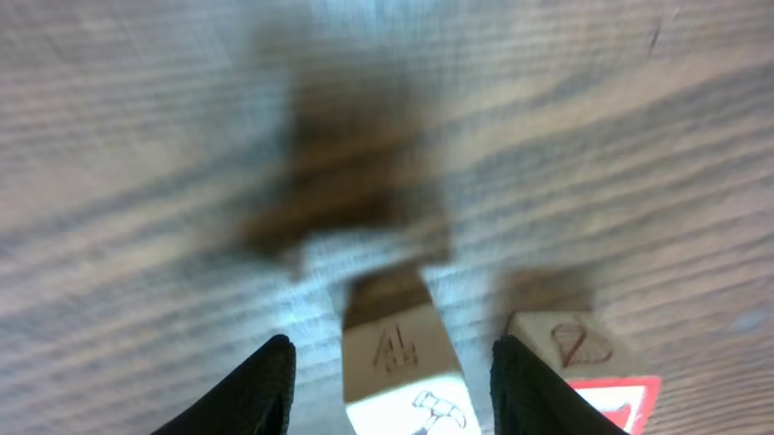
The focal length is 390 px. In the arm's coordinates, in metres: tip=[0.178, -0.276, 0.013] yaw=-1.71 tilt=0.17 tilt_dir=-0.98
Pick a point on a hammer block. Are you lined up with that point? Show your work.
Hammer block: at (406, 398)
Where the gripper would land: (374, 302)
Error right in the picture ≈ 0.005 m
Error up in the picture ≈ -0.008 m
Picture right, in the arm's axes = (cos(yaw), sin(yaw)) = (cos(-1.71), sin(-1.71)) = (-0.139, -0.990)
Picture up, in the arm's axes = (-sin(yaw), cos(yaw)) = (0.990, -0.139)
Move = error right × picture right + error up × picture up = 0.005 × (-0.139, -0.990) + (-0.008) × (0.990, -0.139) = (-0.009, -0.004) m
New position = tip + move = (0.178, -0.276) + (-0.009, -0.004) = (0.169, -0.280) m
Distance to move = √((-0.009)² + (-0.004)²) = 0.010 m
Lined up (within 0.02 m)? 0.010 < 0.02, so yes
